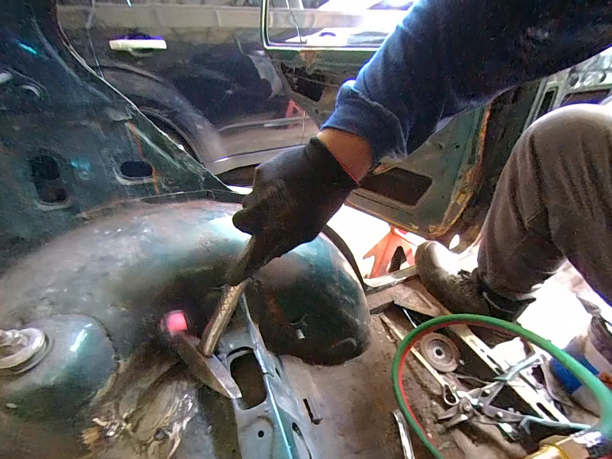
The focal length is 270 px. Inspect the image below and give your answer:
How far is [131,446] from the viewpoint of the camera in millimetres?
301

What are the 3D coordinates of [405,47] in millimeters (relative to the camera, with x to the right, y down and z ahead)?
(97, -178, 268)

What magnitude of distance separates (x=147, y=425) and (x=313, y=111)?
0.98m

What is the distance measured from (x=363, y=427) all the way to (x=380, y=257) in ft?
3.08

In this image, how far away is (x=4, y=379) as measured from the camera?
0.22m

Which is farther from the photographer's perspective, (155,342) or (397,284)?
(397,284)

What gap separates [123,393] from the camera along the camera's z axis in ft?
0.98

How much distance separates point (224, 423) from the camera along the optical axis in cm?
32.2

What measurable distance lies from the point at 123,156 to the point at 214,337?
0.813 ft

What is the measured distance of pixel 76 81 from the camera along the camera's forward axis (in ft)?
0.94

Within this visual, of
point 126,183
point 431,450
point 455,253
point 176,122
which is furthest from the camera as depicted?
point 176,122

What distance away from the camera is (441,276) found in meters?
0.73

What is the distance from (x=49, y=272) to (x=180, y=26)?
1.83 m

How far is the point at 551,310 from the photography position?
2.957 ft

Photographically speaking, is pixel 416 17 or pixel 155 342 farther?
pixel 155 342

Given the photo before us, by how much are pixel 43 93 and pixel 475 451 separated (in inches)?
32.18

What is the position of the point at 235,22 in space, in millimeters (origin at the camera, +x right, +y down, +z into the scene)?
(-397, -1165, 1546)

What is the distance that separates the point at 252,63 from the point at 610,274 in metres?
2.04

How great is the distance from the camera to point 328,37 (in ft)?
5.38

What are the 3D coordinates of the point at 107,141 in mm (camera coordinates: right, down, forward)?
(-236, -105, 326)

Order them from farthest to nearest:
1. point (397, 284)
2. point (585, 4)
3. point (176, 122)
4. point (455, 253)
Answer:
point (176, 122)
point (455, 253)
point (397, 284)
point (585, 4)

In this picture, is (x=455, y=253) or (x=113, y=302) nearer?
(x=113, y=302)

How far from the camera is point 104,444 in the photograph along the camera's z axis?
0.30 m
